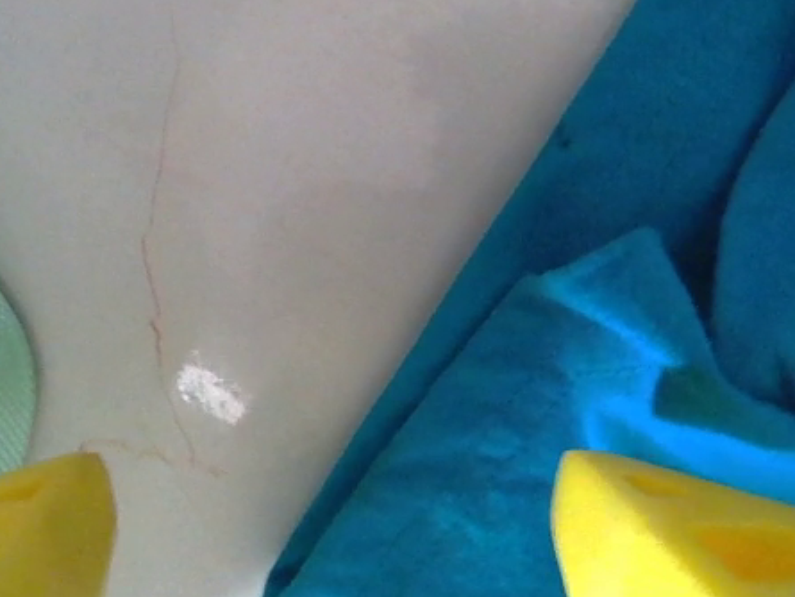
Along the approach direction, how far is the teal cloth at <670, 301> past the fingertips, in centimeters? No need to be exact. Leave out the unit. 2
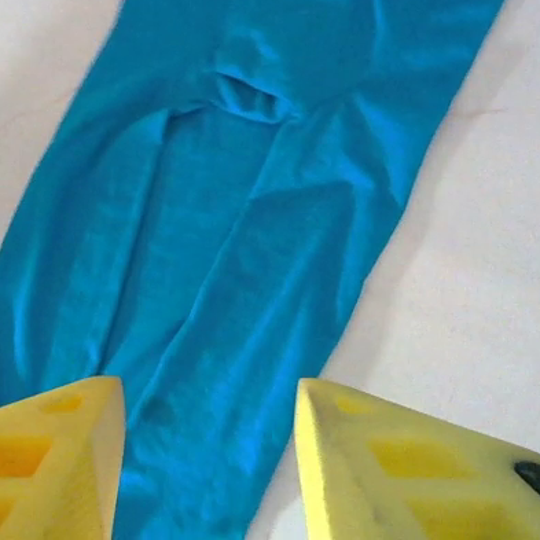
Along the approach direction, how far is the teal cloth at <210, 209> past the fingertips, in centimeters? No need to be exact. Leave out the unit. 26
